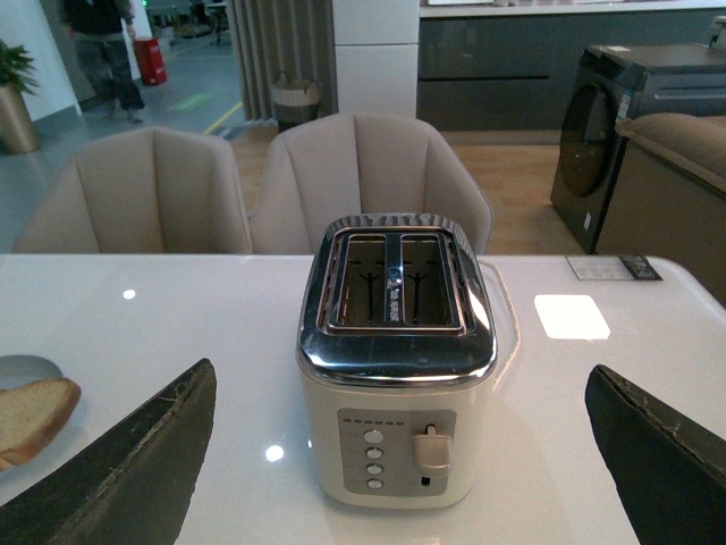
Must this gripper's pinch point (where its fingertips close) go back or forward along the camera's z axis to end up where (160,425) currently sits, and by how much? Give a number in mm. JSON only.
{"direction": "back", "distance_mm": 24}

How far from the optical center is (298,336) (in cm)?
34.5

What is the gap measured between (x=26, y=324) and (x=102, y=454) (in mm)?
752

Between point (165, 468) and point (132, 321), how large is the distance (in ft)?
2.174

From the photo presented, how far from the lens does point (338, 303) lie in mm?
374

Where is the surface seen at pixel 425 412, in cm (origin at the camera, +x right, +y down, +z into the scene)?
(4.4, 9.5, 31.6)

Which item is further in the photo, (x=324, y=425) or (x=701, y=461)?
(x=324, y=425)

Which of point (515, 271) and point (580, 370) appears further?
point (515, 271)

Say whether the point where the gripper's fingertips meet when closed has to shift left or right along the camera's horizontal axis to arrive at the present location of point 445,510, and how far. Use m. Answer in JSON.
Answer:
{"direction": "right", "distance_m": 0.067}

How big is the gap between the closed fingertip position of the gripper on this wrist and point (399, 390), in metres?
0.213

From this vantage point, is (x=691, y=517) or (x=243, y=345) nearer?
(x=691, y=517)

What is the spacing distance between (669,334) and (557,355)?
0.577 feet

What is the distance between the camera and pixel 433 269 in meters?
0.464

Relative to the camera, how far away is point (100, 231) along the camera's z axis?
0.941m

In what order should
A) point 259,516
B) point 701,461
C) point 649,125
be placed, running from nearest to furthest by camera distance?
1. point 701,461
2. point 259,516
3. point 649,125

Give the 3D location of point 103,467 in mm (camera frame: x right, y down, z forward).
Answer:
(-39, 28, 67)

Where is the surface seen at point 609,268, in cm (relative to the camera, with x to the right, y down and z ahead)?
(40.8, -1.5, 74.3)

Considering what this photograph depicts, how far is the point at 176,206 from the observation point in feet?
3.046

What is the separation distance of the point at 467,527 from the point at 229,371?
0.330 m

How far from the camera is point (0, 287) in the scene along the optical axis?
750 millimetres

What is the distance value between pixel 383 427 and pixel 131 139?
0.853 m

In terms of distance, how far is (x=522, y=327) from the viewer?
629 mm

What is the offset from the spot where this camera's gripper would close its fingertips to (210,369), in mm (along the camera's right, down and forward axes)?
(-41, -3, -3)

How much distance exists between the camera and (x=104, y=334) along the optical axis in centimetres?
64.0

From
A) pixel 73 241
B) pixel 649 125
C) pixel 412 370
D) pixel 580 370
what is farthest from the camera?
pixel 649 125

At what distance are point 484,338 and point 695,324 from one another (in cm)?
48.9

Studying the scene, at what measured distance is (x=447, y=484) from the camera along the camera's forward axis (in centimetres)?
37.1
